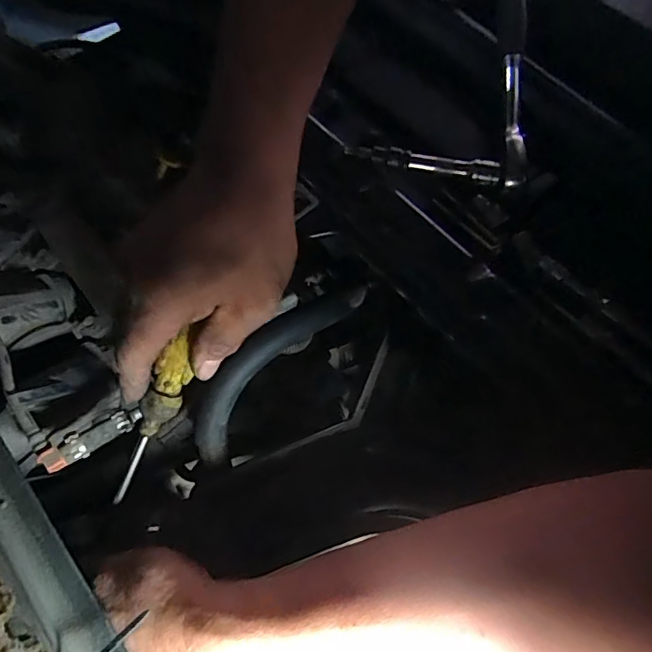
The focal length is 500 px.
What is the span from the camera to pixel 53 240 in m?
0.415

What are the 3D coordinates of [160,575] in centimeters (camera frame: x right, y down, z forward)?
(-8.9, 13.5, 27.5)

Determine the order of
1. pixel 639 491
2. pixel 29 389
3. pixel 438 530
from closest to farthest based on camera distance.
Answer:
pixel 639 491 → pixel 438 530 → pixel 29 389

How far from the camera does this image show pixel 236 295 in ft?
0.848

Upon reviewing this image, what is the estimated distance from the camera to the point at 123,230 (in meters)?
0.400

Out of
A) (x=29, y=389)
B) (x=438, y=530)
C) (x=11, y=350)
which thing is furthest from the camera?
(x=11, y=350)

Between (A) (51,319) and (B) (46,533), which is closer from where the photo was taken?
(B) (46,533)

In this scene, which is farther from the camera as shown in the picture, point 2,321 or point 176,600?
point 2,321

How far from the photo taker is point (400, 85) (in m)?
0.419

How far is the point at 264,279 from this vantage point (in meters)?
0.262

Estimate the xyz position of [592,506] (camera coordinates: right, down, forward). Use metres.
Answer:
(0.124, 0.084, 0.236)

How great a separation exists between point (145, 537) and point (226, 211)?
23.1cm

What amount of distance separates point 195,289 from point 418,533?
0.557ft

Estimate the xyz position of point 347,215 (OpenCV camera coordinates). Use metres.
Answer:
(0.015, -0.077, 0.348)

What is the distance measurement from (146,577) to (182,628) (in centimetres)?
3.9

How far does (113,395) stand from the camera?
379 mm

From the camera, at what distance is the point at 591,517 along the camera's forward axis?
0.231 metres

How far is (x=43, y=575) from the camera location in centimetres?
26.4

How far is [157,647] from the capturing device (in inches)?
10.13

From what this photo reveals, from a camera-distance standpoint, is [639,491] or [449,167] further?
[449,167]

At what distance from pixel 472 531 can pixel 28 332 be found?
1.122ft

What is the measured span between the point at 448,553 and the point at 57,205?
39.4cm

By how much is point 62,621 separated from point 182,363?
0.141 metres
